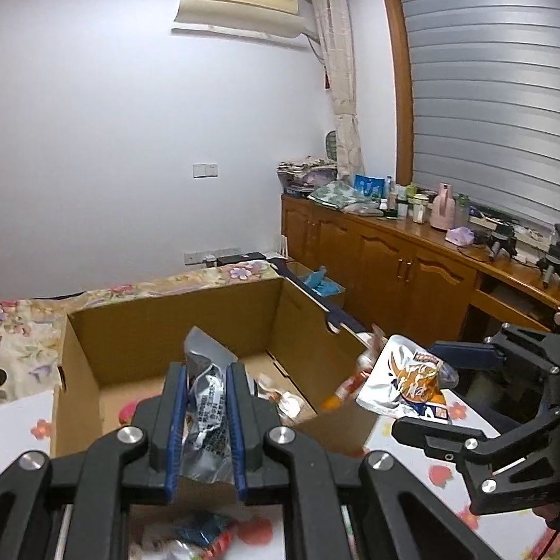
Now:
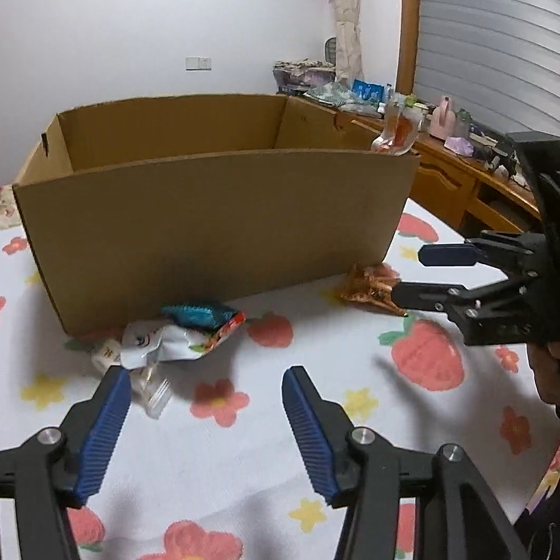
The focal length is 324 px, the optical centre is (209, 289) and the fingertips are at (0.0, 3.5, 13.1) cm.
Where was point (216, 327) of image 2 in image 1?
[210, 542]
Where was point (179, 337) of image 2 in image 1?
[183, 550]
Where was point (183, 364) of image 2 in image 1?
out of view
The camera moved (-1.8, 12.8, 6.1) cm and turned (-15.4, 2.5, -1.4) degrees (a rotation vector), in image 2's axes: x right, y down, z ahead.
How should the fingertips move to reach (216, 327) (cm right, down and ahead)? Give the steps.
Same point in image 1: (210, 542)
Lens distortion: too large to triangulate
Depth by eye ≈ 19.7 cm
Right of the camera = (x - centre x) · depth / focal length = (216 - 209) · 19.7 / 324 = 0.4 cm
Down from the camera = (y - centre y) · depth / focal length = (327 - 289) · 19.7 / 324 = 2.3 cm
From the fingertips = (right, down, depth) - fingertips = (0.4, 2.3, 19.7) - (0.0, 3.5, 13.1) = (0.4, -1.2, 6.6) cm
If I closed now, would that point be between the fingertips? no
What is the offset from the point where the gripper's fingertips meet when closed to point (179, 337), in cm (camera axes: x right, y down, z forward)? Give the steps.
Same point in image 1: (183, 550)
Lens distortion: too large to triangulate
Depth by eye ≈ 19.3 cm
Right of the camera = (x - centre x) · depth / focal length = (179 - 209) · 19.3 / 324 = -1.8 cm
Down from the camera = (y - centre y) · depth / focal length = (337 - 289) · 19.3 / 324 = 2.9 cm
From the fingertips = (right, down, depth) - fingertips = (-1.8, 2.9, 19.3) - (0.0, 3.5, 13.1) = (-1.8, -0.6, 6.2) cm
If I closed now, would that point be between the fingertips? no
